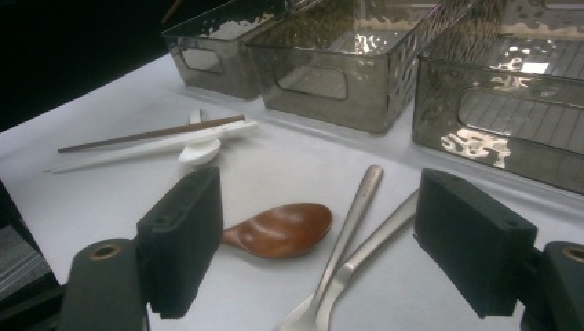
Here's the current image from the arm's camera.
Q1. Let me check the distance from the spot at (554, 39) to the wooden spoon at (278, 231).
a) 62.0 cm
b) 40.0 cm
A1. b

Q2. I want to know how far the wooden spoon at (278, 231) is from the camera.
a) 19.6 cm
b) 199.0 cm
c) 91.9 cm
d) 42.5 cm
A2. a

Q3. Is the spot at (553, 213) more distant from the camera than 31 cm?
a) No
b) Yes
A3. a

Q4. How far does the spot at (350, 305) lie from the point of view of this shot?
a) 16.9 cm
b) 4.0 cm
c) 8.2 cm
A4. a

Q5. Which is farther away in this picture, the spot at (302, 269) or the spot at (160, 262)?
a) the spot at (160, 262)
b) the spot at (302, 269)
A5. b

Q6. how far away is the spot at (277, 120) from the camera in this shot
a) 32.9 cm
b) 10.0 cm
c) 59.8 cm
d) 18.1 cm
A6. a

